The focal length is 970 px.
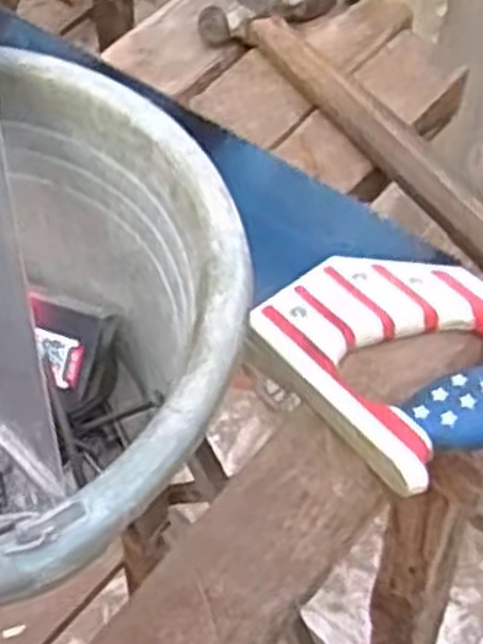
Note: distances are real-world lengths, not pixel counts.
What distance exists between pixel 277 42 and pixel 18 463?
1.215ft

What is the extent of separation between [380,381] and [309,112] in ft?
0.661

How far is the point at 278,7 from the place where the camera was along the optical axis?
2.101ft

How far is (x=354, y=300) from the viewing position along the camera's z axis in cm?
51.1

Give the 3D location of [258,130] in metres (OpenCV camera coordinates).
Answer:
(0.010, -0.122, 0.613)

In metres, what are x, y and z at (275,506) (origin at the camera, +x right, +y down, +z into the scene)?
(0.016, 0.089, 0.469)

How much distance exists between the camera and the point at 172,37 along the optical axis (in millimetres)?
657

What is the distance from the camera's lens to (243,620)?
442mm

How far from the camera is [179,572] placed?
45.1 cm

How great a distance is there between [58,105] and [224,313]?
132 millimetres

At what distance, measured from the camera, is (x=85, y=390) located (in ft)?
1.512

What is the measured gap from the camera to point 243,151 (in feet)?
1.960

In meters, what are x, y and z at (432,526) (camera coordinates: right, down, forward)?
(0.134, 0.144, 0.684)

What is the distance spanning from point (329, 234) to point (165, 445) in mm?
265

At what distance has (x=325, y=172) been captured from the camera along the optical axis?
588 millimetres

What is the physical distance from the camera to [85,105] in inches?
15.95
